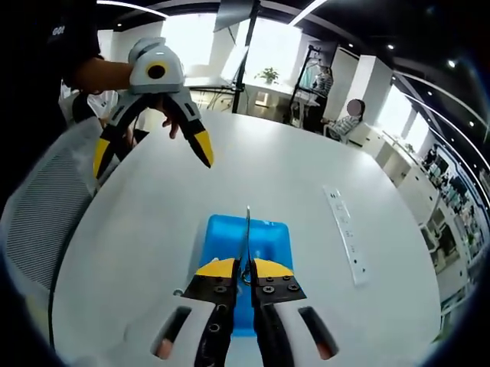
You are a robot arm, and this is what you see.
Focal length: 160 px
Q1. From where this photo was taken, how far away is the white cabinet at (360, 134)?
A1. 111.1in

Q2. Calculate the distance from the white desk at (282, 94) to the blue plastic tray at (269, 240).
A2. 84.0in

